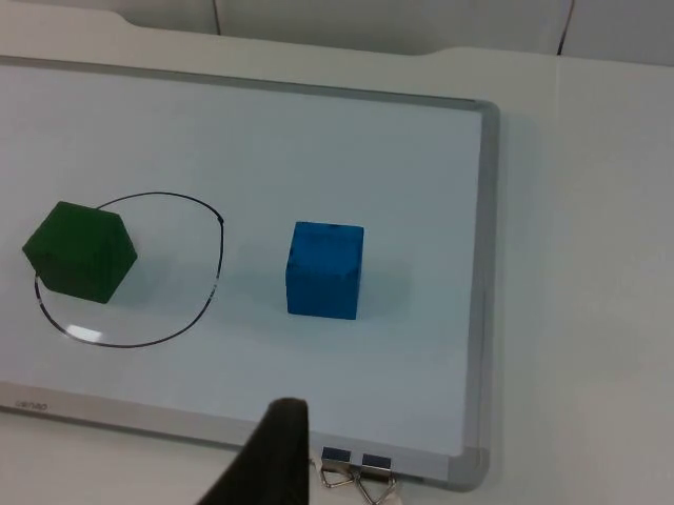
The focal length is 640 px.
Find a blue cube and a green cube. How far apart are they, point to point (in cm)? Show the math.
Blue cube: pixel (323, 269), depth: about 43.5 cm
Green cube: pixel (80, 253), depth: about 44.8 cm
Offset across the image: about 16.9 cm
Depth offset = 44.8 - 43.5 = 1.3 cm
Distance = sqrt(offset across the image^2 + depth offset^2) = sqrt(16.9^2 + 1.3^2) = 16.9 cm
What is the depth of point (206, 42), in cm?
73.7
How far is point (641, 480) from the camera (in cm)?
39.6
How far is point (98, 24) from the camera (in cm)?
76.5
